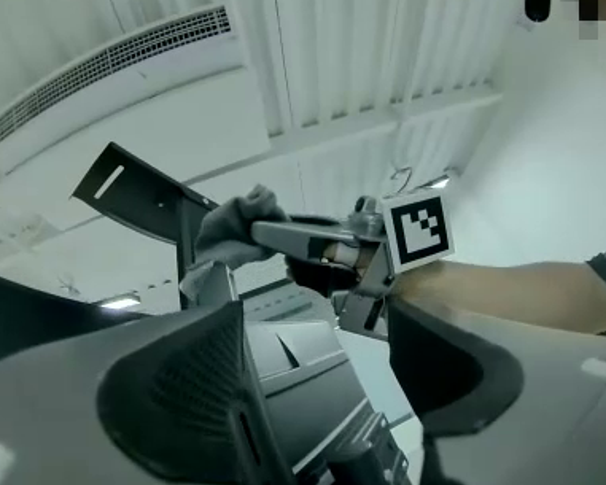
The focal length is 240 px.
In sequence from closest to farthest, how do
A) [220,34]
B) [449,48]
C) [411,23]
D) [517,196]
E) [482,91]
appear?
1. [220,34]
2. [411,23]
3. [449,48]
4. [482,91]
5. [517,196]

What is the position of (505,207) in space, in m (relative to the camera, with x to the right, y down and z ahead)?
(2.430, -0.310, 2.347)

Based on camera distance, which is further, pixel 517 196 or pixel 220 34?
pixel 517 196

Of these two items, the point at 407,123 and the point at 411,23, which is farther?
the point at 407,123

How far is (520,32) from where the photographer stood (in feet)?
3.576

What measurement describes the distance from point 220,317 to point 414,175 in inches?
120.54

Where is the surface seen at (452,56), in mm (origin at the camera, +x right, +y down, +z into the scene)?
(1188, -1410, 1314)

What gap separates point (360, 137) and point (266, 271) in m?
2.128

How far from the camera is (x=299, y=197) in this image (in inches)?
91.32

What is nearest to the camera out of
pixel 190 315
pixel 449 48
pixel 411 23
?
pixel 190 315

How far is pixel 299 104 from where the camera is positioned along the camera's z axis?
1.384 meters

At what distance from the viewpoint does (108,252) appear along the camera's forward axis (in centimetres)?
167.7

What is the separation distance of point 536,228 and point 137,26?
3.681 meters

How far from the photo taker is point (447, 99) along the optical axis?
1.597 meters

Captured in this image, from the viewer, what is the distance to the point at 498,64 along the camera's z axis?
4.844ft

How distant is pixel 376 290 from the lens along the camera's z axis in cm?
21.3

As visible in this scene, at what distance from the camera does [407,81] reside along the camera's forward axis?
133.4 centimetres

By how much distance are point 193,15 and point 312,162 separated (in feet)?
4.598

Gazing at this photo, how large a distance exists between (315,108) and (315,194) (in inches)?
38.46

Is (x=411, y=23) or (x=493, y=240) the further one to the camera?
(x=493, y=240)

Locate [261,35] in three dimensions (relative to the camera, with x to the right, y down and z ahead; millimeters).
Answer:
(-230, -1029, 926)

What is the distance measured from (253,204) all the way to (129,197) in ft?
0.545

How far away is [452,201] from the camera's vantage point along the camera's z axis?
304.7 centimetres
